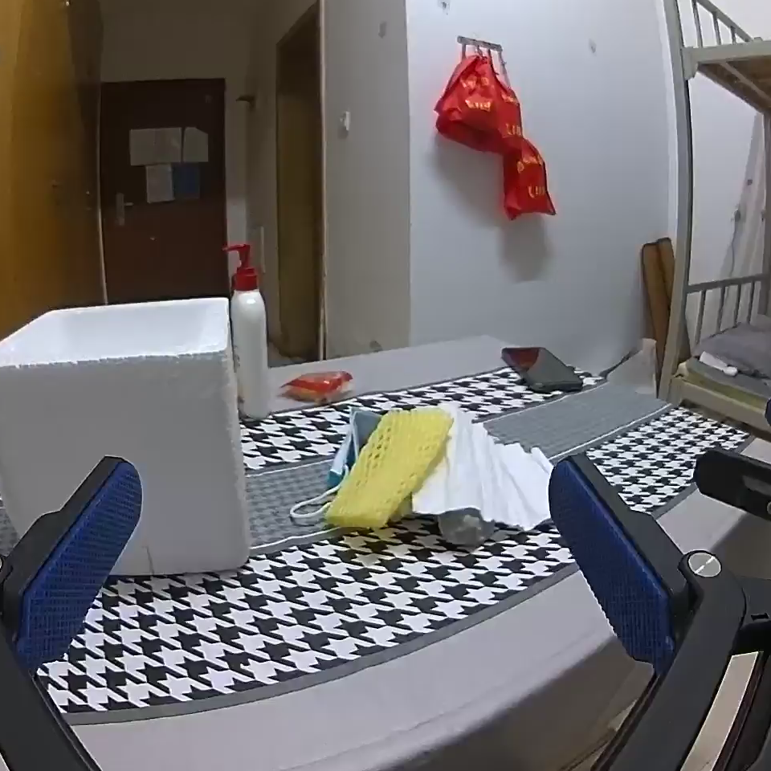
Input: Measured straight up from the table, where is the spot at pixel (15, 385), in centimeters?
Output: 14.9
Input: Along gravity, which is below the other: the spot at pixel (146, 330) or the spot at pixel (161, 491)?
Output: spot at pixel (161, 491)
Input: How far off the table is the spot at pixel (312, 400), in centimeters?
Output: 0.0
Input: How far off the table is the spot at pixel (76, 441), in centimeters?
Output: 11.2
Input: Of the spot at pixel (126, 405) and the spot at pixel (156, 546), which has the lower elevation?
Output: spot at pixel (156, 546)
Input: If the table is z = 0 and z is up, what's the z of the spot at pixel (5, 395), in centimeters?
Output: 14.3
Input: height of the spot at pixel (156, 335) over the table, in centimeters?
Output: 13.4
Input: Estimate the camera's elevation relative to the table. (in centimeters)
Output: 24.2
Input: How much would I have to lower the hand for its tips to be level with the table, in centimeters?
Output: 17.9
